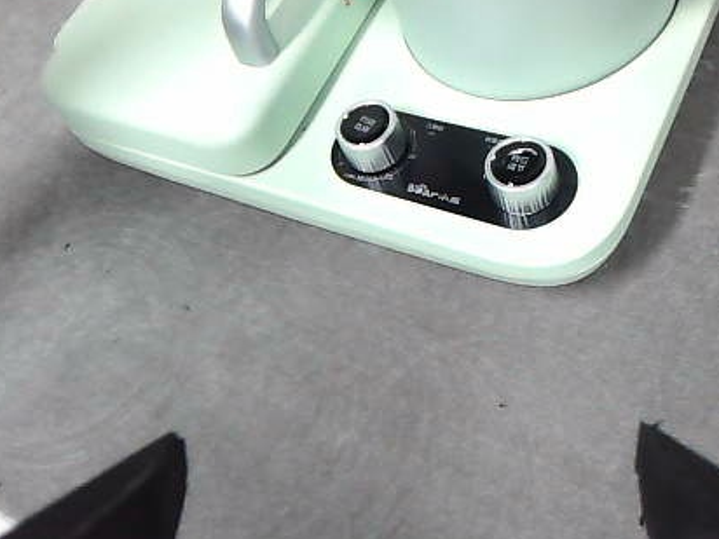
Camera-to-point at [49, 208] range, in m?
0.551 m
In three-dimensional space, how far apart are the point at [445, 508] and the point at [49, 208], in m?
0.345 m
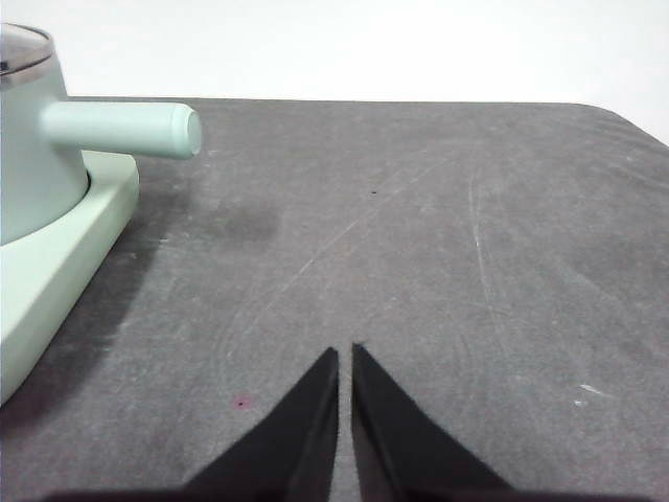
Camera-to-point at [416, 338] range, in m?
0.293 m
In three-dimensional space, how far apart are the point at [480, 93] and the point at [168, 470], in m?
0.648 m
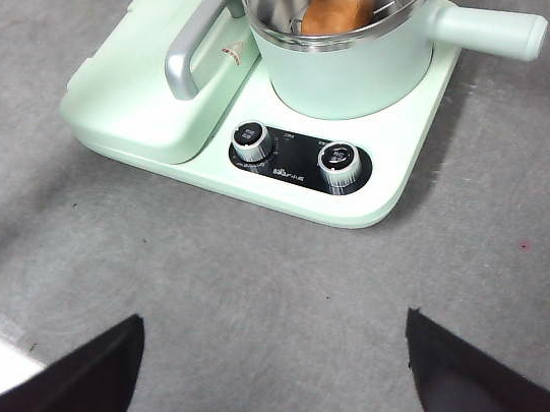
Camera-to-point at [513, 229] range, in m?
0.379 m
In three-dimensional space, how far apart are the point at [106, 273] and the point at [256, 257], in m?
0.157 m
